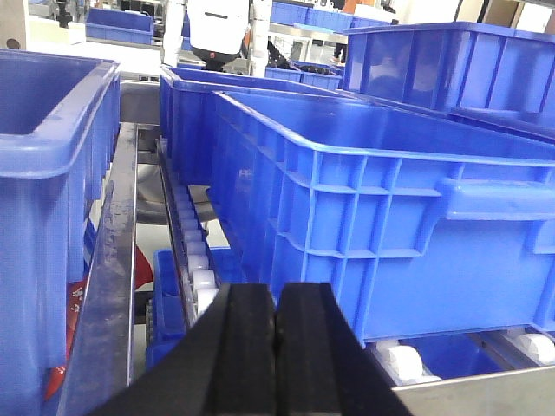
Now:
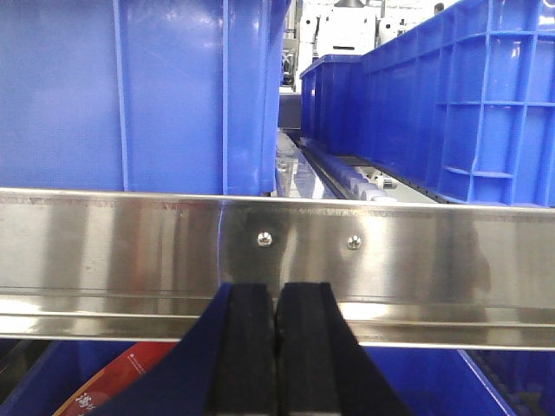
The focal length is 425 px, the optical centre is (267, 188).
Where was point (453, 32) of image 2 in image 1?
[284, 154]
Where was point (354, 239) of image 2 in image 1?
out of view
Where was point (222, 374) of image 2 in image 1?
on the gripper
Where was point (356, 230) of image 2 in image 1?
out of view
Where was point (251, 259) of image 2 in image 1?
out of view
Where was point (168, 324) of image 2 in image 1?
out of view
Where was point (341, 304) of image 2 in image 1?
out of view
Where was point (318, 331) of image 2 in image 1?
on the gripper
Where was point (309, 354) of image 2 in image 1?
on the gripper
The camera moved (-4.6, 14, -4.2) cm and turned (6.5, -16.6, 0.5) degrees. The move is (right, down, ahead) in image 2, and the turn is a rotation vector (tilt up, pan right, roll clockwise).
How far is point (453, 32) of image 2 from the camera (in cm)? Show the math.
In image 1: (284, 154)
Lens distortion: small
Corrected for the turn = (284, 154) rotated by (-6.5, 16.6, -0.5) degrees = (412, 201)
Shift in y = 201 - 32 = 169 px
Pixels from centre = 201 - 188 = 13 px
Depth = (focal length * move down - pixels from centre * move ahead) / shift = (425 * 14 - 13 * (-4.2)) / 169 = (5950 - (-54.6)) / 169 = 6004.6 / 169 = 35.5 cm
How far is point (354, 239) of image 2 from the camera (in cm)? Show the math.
In image 1: out of view, so can't triangulate
Depth: about 27.0 cm
